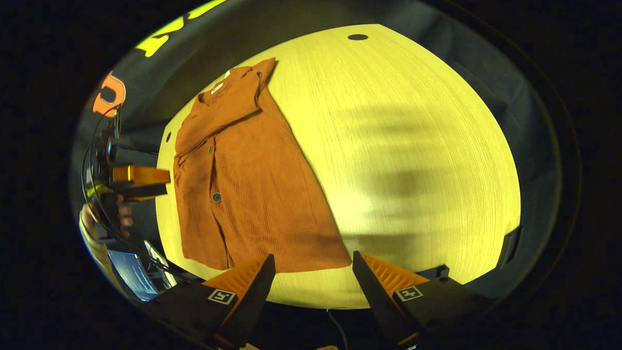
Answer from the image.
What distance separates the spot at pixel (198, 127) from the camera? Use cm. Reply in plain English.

Roughly 38.7 centimetres.

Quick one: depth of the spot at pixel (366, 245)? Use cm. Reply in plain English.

Depth: 19.4 centimetres.

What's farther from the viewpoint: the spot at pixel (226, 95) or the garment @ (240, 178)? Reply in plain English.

The spot at pixel (226, 95), it's more distant.

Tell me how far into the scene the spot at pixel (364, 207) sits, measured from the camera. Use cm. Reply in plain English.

I'd estimate 20.6 centimetres.

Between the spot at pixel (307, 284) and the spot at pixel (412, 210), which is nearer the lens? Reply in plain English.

The spot at pixel (412, 210) is nearer.

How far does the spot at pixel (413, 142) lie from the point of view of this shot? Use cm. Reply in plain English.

Roughly 19.4 centimetres.

